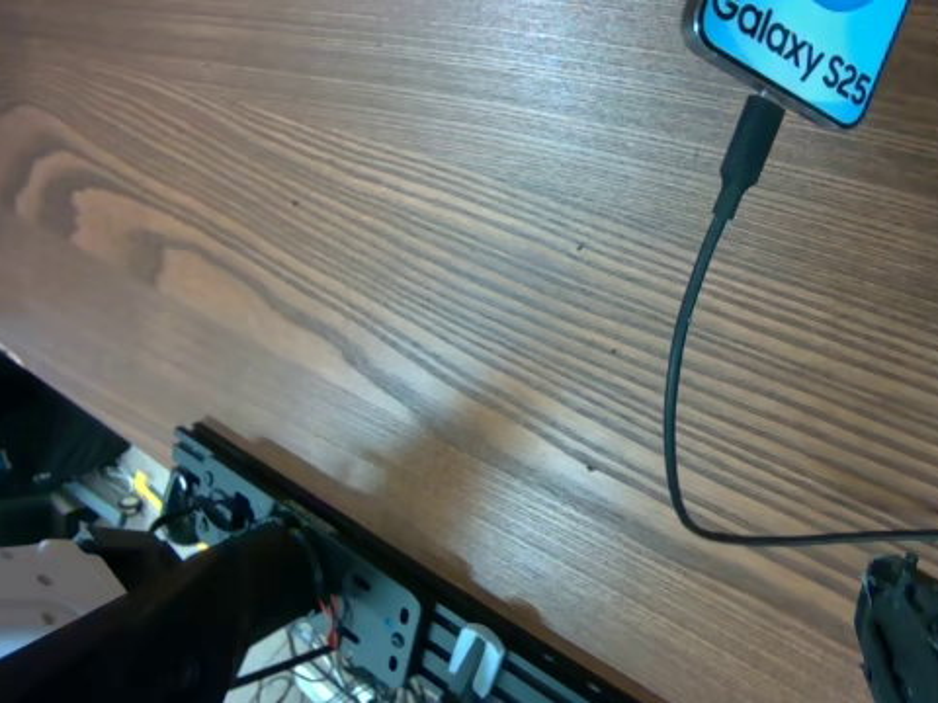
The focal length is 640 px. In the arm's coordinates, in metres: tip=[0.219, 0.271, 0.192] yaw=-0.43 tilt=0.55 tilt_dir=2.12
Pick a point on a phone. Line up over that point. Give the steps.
Phone: at (802, 47)
Where the gripper would land: (770, 377)
Offset right in the picture ~ 0.017 m
Offset up in the picture ~ 0.106 m
Picture right, in the arm's axes = (cos(yaw), sin(yaw)) = (cos(-0.43), sin(-0.43)) = (0.909, -0.417)
Picture up, in the arm's axes = (-sin(yaw), cos(yaw)) = (0.417, 0.909)
Move = offset right * picture right + offset up * picture up = 0.017 * (0.909, -0.417) + 0.106 * (0.417, 0.909) = (0.060, 0.089) m
New position = tip + move = (0.219, 0.271) + (0.060, 0.089) = (0.279, 0.360) m
Distance to move = sqrt(0.060**2 + 0.089**2) = 0.107 m
Lined up before moving (within 0.02 m)? 0.107 >= 0.02, so no
